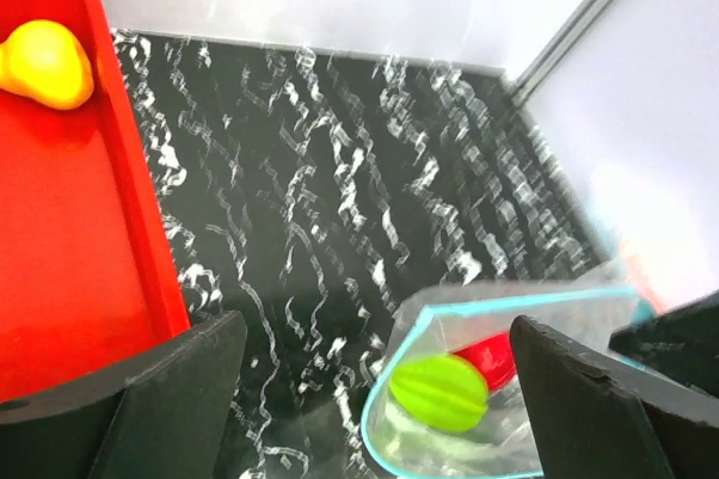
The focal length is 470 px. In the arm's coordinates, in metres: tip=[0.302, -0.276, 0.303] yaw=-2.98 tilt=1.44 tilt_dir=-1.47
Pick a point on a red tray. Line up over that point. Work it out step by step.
Red tray: at (91, 295)
Spot straight below the gripper: (226, 465)
Error right in the image: about -0.133 m
Error up in the image: about 0.121 m
Image right, in the arm's axes = (cos(yaw), sin(yaw)) = (cos(-2.98), sin(-2.98)) = (-0.987, -0.161)
Image up, in the arm's axes = (-sin(yaw), cos(yaw)) = (0.161, -0.987)
Move = error right * image right + error up * image up = -0.133 * (-0.987, -0.161) + 0.121 * (0.161, -0.987) = (0.151, -0.098) m
Target = tip + move = (0.302, -0.276) + (0.151, -0.098) = (0.453, -0.374) m
Length of the move = sqrt(0.151^2 + (-0.098)^2) = 0.180 m
Lined up before the move (within 0.02 m)? 0.180 >= 0.02, so no
